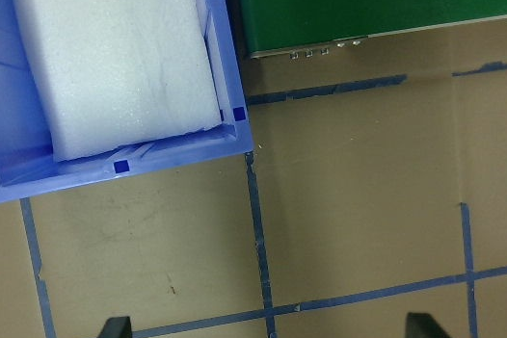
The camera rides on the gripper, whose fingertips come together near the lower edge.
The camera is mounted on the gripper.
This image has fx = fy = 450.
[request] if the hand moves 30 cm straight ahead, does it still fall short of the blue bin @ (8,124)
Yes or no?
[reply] No
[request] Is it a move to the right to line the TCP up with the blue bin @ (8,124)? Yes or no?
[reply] No
